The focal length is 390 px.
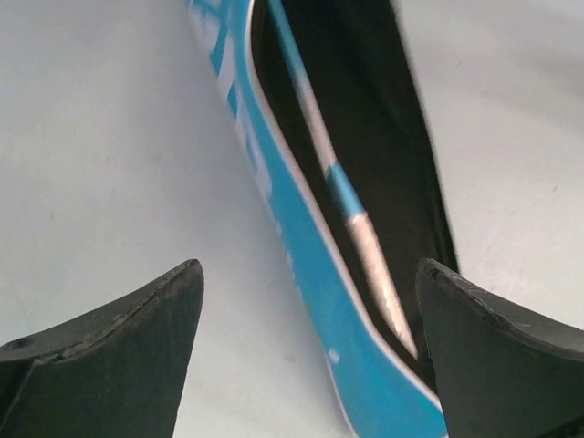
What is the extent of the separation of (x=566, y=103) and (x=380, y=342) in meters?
0.343

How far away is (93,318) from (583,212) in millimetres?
427

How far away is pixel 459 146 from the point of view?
1.274 ft

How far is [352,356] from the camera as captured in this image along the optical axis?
0.265 metres

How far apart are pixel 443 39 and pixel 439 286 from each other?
1.285 feet

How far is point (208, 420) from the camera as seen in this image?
1.110ft

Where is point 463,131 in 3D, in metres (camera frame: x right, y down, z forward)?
(0.176, -0.090, 0.392)

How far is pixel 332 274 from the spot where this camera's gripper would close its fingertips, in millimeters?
100

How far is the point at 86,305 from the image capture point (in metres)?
0.371

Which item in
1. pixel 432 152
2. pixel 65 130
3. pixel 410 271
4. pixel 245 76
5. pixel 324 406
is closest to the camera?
pixel 245 76

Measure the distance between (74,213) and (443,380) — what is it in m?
0.384

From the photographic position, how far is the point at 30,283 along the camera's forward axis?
0.380 metres

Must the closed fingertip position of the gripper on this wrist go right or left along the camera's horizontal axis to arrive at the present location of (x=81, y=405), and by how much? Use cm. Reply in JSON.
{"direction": "left", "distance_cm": 4.6}

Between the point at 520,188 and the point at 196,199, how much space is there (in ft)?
1.049

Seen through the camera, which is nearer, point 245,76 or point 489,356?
point 489,356

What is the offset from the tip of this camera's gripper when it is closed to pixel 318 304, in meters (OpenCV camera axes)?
(0.012, 0.042, 0.126)

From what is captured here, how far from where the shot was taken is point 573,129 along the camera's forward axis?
38.6 centimetres

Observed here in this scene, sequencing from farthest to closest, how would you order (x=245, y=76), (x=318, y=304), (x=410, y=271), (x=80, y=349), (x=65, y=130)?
(x=65, y=130) > (x=410, y=271) > (x=318, y=304) > (x=245, y=76) > (x=80, y=349)

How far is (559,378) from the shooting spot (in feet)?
0.200

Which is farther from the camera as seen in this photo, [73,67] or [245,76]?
[73,67]

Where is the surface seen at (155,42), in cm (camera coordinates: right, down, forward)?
(-15.1, -19.6, 44.3)

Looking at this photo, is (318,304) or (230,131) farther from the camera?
(230,131)

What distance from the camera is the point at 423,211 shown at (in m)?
0.372

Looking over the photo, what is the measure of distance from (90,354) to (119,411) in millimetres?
20

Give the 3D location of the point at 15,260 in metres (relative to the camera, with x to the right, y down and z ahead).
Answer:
(-0.264, 0.040, 0.387)

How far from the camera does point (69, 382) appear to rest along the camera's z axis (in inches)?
2.76

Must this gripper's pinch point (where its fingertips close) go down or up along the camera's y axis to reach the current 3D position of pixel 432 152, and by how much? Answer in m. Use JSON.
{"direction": "up", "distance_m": 0.085}
